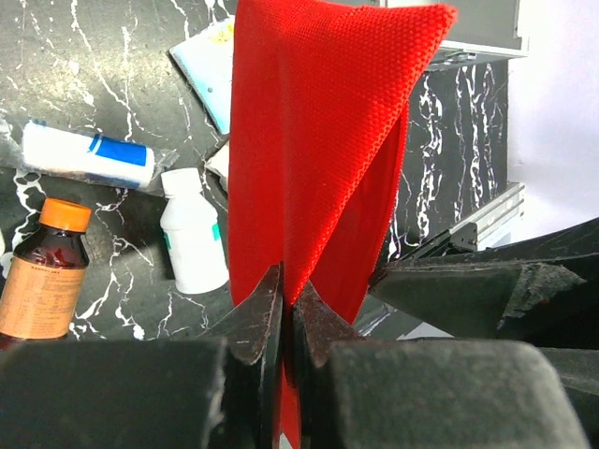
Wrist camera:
### What does the white bottle located at <188, 222> measure lengthwise? No need to be exact. Tell me briefly.
I'd put the white bottle located at <188, 222> at 101 millimetres.

### Estimate the camera's range to the white bottle located at <188, 222>. No need to be exact. Tell me briefly.
About 285 millimetres.

### Can you estimate how wide the white bottle located at <188, 222> actually is? No need to be exact. Tell me briefly.
Something like 43 millimetres.

